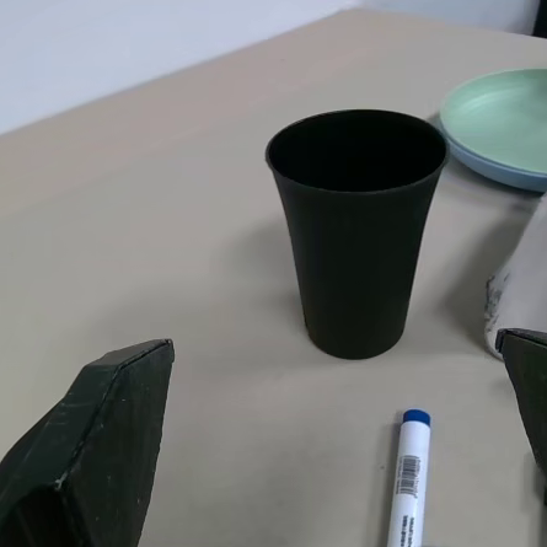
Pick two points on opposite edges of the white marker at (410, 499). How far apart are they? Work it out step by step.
Real size ≈ 1.1 cm
Endpoints: (393, 498), (424, 501)
Apparent size = sqrt((424 - 393)^2 + (501 - 498)^2) = 31 px
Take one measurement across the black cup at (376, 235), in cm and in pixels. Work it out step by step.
Real size ≈ 11.4 cm
Endpoints: (347, 110), (400, 336)
Apparent size = sqrt((400 - 347)^2 + (336 - 110)^2) = 232 px
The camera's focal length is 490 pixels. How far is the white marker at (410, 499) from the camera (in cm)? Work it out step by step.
Depth = focal length * real size / apparent size = 490 * 1.1 / 31 = 17.4 cm
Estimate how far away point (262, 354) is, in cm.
25.5
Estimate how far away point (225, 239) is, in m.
0.328
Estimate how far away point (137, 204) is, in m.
0.371
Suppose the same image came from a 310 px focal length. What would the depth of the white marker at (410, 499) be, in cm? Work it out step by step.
Depth = focal length * real size / apparent size = 310 * 1.1 / 31 = 11.0 cm
